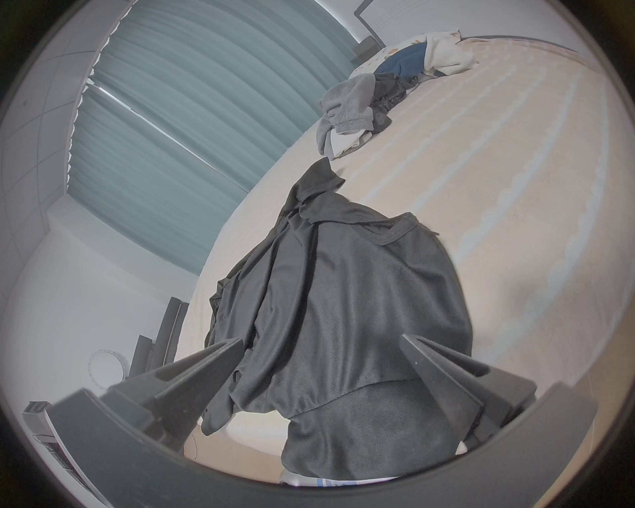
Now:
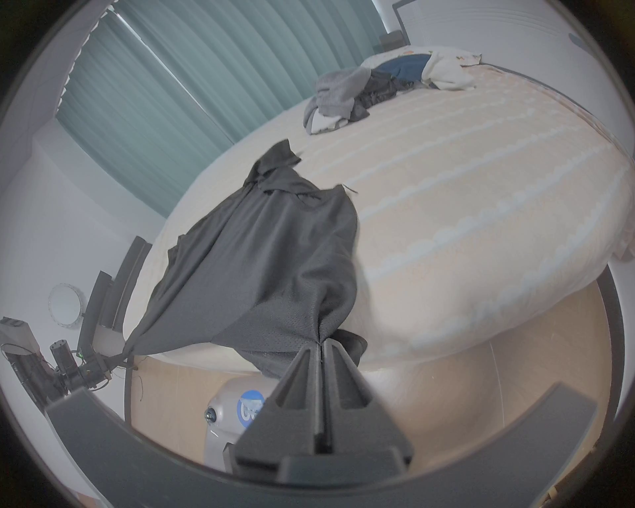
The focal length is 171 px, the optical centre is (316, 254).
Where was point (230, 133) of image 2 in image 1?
[240, 183]
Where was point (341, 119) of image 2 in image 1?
[364, 133]
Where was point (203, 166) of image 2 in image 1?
[223, 219]
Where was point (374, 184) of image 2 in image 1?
[457, 197]
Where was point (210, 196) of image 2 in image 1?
[237, 249]
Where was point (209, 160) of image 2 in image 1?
[227, 212]
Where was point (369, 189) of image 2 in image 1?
[454, 204]
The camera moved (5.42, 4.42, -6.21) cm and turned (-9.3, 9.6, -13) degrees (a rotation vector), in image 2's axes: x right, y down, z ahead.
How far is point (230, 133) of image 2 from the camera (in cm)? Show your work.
In image 1: (240, 183)
Lens distortion: too large to triangulate
Estimated depth ≈ 131.0 cm
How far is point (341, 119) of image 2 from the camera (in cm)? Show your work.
In image 1: (364, 133)
Lens distortion: too large to triangulate
Estimated depth ≈ 34.4 cm
